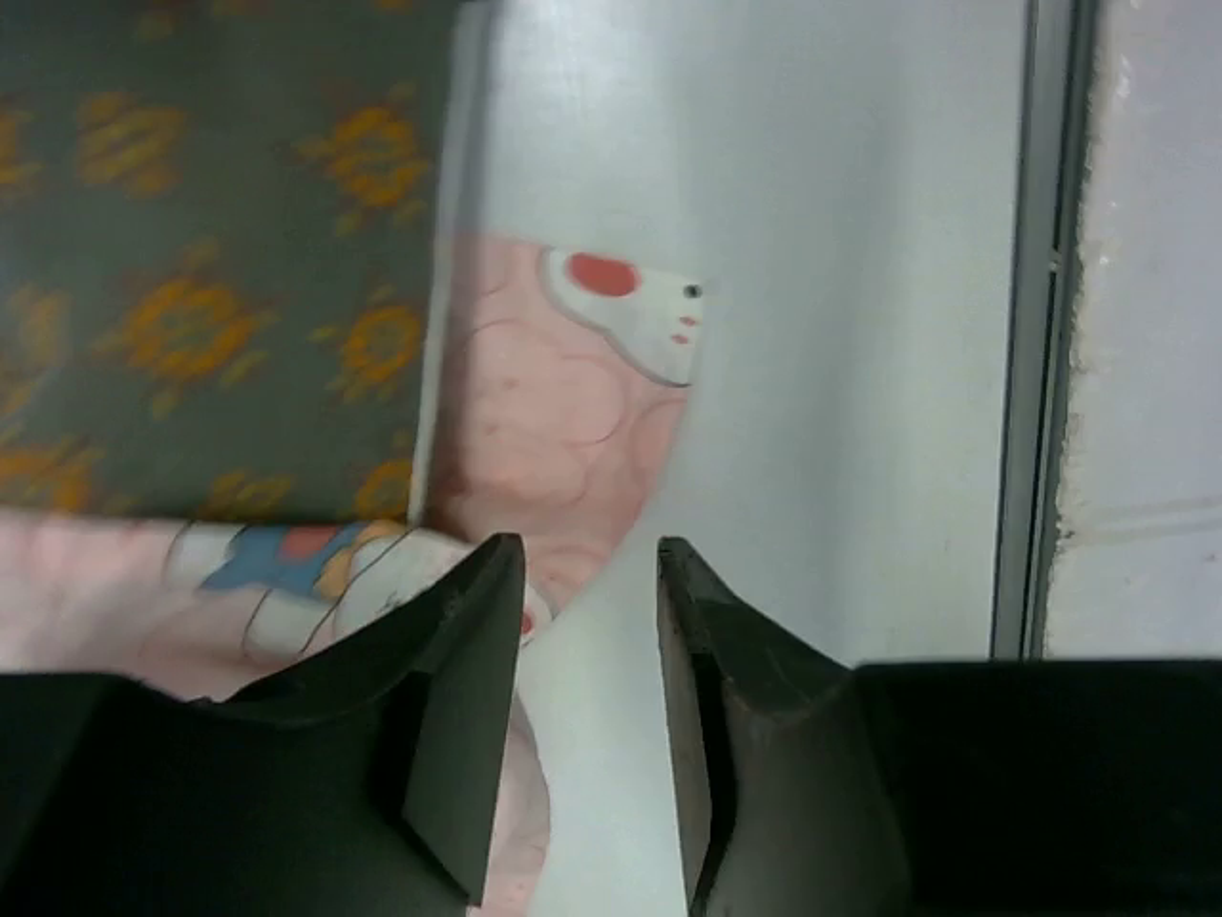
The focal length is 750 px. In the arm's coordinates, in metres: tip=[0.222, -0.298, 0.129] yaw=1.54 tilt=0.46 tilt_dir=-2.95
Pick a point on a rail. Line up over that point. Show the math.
Rail: at (1041, 325)
Going straight down, the gripper lands at: (639, 365)
Error right in the image: about 0.134 m
Error up in the image: about 0.016 m
Image right, in the arm's axes = (cos(yaw), sin(yaw)) = (cos(1.54), sin(1.54)) = (0.031, 1.000)
Image up, in the arm's axes = (-sin(yaw), cos(yaw)) = (-1.000, 0.031)
Move = error right * image right + error up * image up = 0.134 * (0.031, 1.000) + 0.016 * (-1.000, 0.031) = (-0.012, 0.134) m
Target = tip + move = (0.222, -0.298) + (-0.012, 0.134) = (0.210, -0.164) m
Distance to move = sqrt((-0.012)^2 + 0.134^2) = 0.135 m
Lined up before the move (within 0.02 m)? 0.135 >= 0.02, so no
